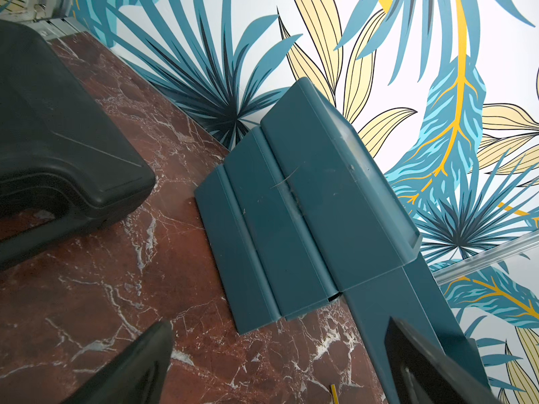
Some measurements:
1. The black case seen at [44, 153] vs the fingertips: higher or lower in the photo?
The black case seen at [44, 153] is higher in the photo.
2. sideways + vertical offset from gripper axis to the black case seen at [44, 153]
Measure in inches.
Jog 7 inches left and 2 inches up.
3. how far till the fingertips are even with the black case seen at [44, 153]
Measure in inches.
About 4 inches, forward only.
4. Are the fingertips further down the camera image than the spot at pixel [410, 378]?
No.
